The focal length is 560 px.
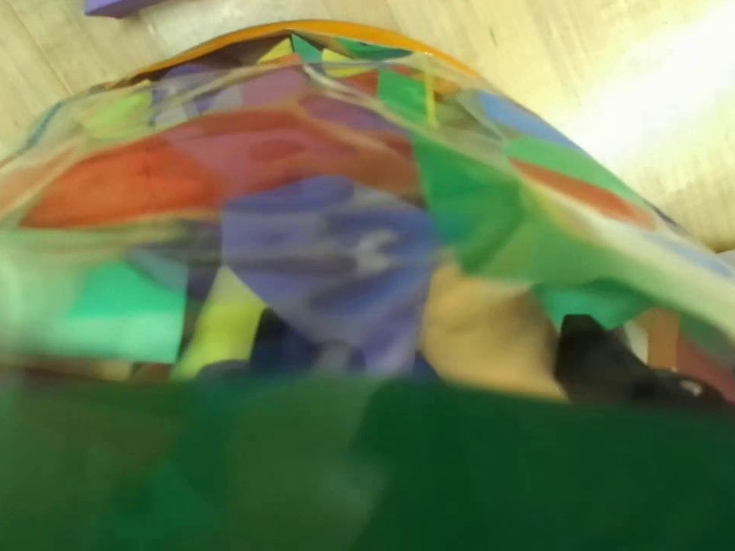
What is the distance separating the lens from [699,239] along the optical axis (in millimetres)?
296

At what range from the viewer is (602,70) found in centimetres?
26.6

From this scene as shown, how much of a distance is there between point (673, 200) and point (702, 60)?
0.211 ft

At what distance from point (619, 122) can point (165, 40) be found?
0.22m

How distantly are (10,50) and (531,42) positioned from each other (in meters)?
0.25

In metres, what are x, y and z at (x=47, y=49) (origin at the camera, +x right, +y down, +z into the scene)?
(-0.159, -0.113, 0.268)

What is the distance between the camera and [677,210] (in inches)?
11.43

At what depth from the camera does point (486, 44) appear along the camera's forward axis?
26.3 centimetres

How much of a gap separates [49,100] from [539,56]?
0.795ft

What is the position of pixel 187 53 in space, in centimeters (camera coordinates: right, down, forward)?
(-8.7, -10.7, 26.5)

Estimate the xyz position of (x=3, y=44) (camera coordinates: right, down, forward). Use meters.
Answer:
(-0.182, -0.116, 0.268)

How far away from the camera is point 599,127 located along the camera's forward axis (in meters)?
0.28

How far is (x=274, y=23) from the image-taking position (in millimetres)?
262

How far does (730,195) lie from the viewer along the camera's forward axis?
28.7 cm

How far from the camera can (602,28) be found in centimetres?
26.0

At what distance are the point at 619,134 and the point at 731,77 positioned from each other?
50 mm

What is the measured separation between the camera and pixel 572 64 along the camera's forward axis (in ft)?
0.87

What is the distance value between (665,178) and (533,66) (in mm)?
86
